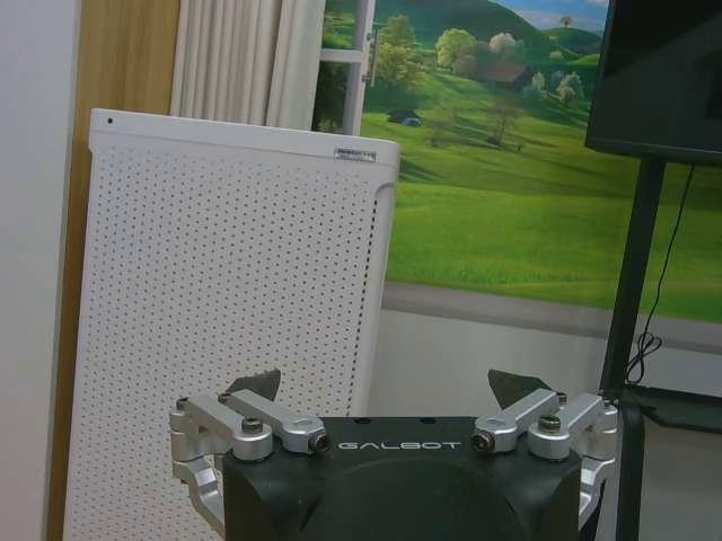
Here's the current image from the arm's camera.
**Question:** I want to know how far the surface at column 316, row 41 is from the camera.
**Answer:** 1.162 m

**Question:** What depth would a depth sensor at the camera report for the surface at column 369, row 225?
**Answer:** 0.759 m

**Question:** Along the viewing direction, how far away is the surface at column 261, row 24?
**Answer:** 1.114 m

**Question:** More than 1 m between the camera and the surface at column 332, row 174? Return a boolean.
**Answer:** false

**Question:** At what distance from the camera does the surface at column 128, row 228 appear?
**Answer:** 0.799 m

**Question:** i need the depth for the surface at column 681, row 335
**Answer:** 1.221 m

